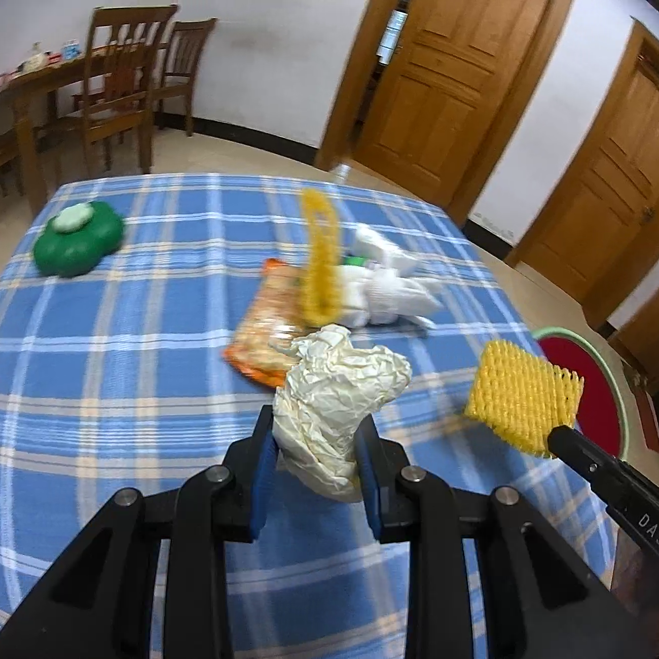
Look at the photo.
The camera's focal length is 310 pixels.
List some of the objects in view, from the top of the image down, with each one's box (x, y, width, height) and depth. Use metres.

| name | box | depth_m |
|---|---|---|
| green round object | [33, 202, 91, 75] | 0.186 |
| orange snack package | [223, 259, 86, 128] | 0.195 |

